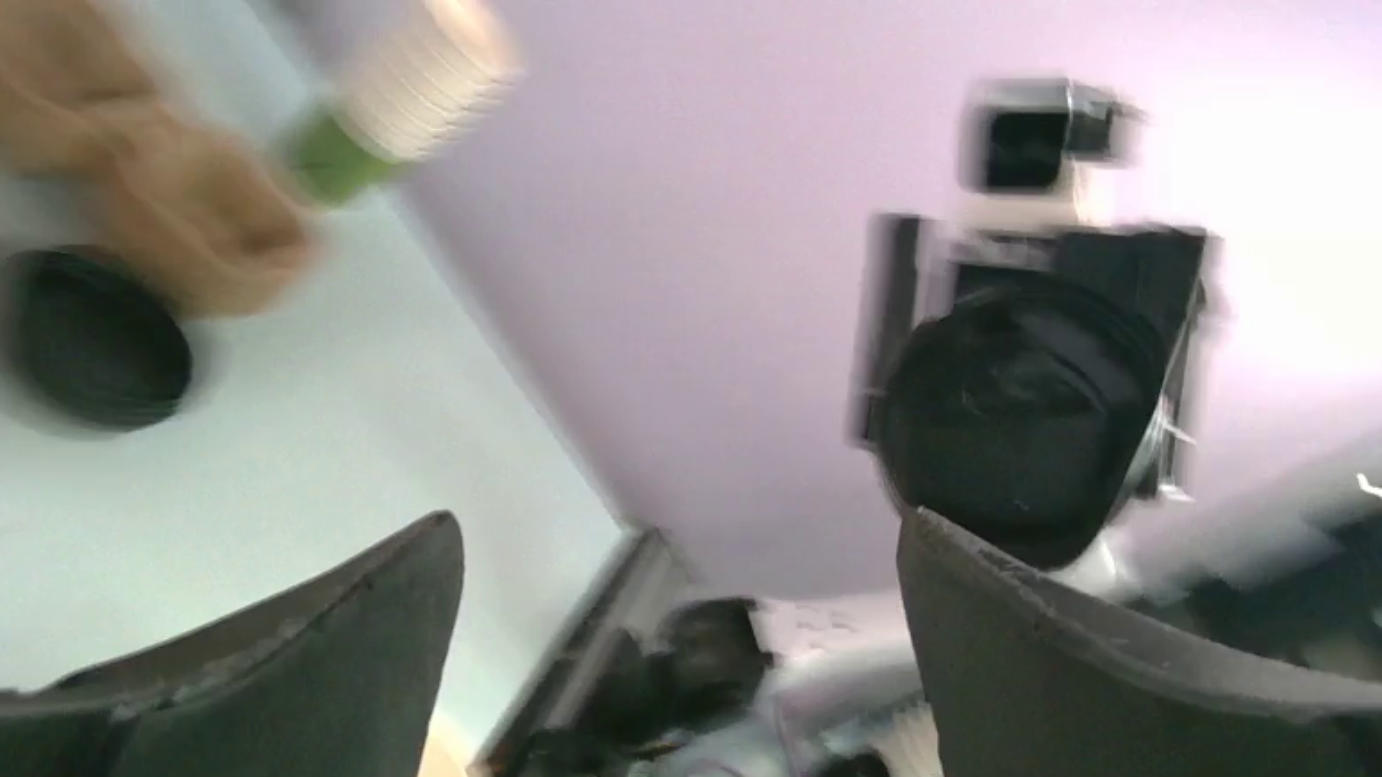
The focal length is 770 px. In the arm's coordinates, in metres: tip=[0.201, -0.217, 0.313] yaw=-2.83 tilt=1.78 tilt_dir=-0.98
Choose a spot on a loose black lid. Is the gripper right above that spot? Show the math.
Loose black lid: at (95, 340)
Where the gripper would land: below the image
Error right in the image: about -0.127 m
Error up in the image: about 0.225 m
Image right, in the arm's axes = (cos(yaw), sin(yaw)) = (cos(-2.83), sin(-2.83)) = (-0.952, -0.307)
Image up, in the arm's axes = (-sin(yaw), cos(yaw)) = (0.307, -0.952)
Move = error right * image right + error up * image up = -0.127 * (-0.952, -0.307) + 0.225 * (0.307, -0.952) = (0.190, -0.175) m
Goal = tip + move = (0.201, -0.217) + (0.190, -0.175) = (0.391, -0.392) m
Length of the move = sqrt(0.190^2 + (-0.175)^2) = 0.258 m
Lined up (within 0.02 m)? 0.258 >= 0.02, so no
